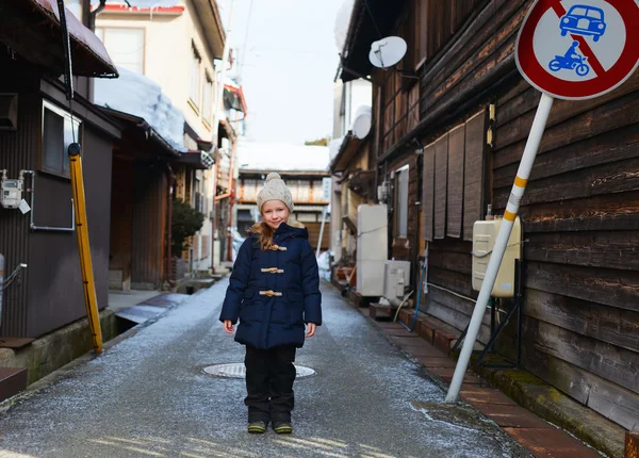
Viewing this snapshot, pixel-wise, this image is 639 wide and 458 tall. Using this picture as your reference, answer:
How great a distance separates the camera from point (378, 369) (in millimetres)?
7238

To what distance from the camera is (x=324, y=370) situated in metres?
7.14

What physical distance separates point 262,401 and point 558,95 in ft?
9.18

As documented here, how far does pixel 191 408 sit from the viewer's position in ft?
17.4

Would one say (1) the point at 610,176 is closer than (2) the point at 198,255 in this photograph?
Yes

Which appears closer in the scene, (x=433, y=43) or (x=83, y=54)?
(x=83, y=54)

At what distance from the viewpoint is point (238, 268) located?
4926mm

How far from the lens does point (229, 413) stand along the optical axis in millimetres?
5188

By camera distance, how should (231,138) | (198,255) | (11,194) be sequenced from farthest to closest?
(231,138) → (198,255) → (11,194)

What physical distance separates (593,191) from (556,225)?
724 millimetres

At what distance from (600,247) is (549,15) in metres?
1.59

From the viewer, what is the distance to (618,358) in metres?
4.51

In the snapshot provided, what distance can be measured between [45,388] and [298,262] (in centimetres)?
262

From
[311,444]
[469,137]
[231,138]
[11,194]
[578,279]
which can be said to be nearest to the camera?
[311,444]

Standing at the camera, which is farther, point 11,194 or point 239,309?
point 11,194

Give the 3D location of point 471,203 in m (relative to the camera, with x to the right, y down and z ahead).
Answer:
(1.76, -0.29, 8.22)

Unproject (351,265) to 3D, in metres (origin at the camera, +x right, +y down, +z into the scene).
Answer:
(0.96, 1.08, 20.88)

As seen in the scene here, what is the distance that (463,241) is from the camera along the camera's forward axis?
873 cm

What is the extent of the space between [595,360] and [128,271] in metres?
12.3

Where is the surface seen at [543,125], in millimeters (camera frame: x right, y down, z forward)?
(1496, -693, 4719)

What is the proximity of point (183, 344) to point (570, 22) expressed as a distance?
5977mm

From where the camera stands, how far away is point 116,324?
34.4 ft

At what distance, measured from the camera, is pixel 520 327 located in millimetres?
6277
